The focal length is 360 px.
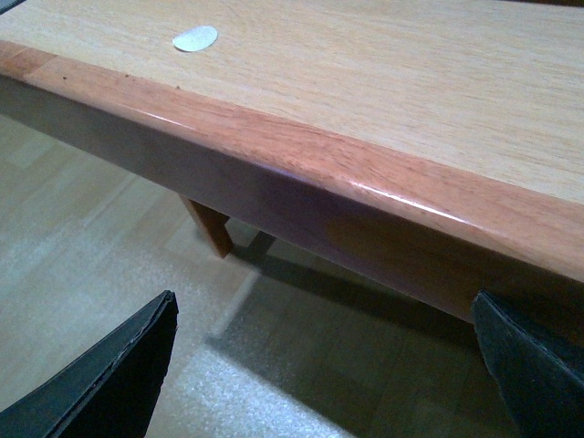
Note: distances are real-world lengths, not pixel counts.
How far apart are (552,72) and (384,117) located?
0.074 meters

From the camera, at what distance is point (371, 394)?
2.283 feet

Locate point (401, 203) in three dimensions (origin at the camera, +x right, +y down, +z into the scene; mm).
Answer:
(28, -5, 92)

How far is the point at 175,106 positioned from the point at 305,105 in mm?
52

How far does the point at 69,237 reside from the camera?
37.53 inches

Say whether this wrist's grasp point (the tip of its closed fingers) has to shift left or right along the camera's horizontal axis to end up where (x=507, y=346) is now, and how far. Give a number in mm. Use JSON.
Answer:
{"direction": "right", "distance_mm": 44}

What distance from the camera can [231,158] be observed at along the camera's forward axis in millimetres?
115

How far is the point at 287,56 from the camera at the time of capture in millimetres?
174

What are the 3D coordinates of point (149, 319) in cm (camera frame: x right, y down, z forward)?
(-3.3, 2.2, 8.4)

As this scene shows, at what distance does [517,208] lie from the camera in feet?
0.292

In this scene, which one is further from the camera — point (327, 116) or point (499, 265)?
point (327, 116)

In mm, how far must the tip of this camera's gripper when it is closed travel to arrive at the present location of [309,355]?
695

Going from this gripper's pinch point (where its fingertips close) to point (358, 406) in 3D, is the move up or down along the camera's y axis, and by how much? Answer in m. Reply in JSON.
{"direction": "down", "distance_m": 0.326}

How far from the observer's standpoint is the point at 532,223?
3.39 inches

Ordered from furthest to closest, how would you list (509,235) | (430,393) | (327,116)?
1. (430,393)
2. (327,116)
3. (509,235)

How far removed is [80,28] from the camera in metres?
0.215

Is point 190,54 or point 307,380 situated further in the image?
point 307,380

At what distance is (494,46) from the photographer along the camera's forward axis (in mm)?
163

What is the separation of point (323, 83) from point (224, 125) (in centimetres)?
6.1

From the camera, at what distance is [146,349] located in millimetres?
82

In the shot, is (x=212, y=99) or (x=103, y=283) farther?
(x=103, y=283)

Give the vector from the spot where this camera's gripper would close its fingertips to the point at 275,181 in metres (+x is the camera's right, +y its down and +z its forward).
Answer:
(-0.013, -0.035, 0.011)

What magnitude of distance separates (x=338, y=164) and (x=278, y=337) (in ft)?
2.363

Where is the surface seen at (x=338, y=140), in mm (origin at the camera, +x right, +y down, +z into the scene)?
(14, -25, 109)

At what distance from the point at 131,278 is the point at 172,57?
78.9 cm

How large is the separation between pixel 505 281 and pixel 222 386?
0.740 m

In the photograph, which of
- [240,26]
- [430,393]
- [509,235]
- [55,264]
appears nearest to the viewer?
[509,235]
